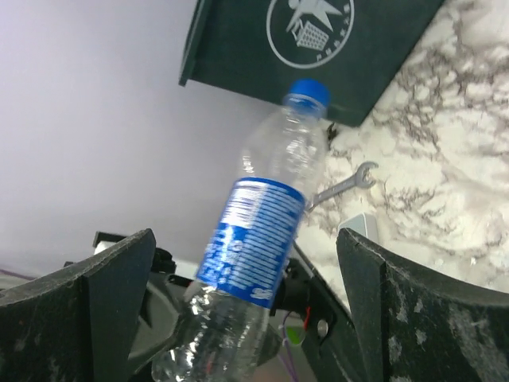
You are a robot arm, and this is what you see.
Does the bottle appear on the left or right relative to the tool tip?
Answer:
left
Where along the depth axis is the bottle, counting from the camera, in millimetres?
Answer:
162 mm
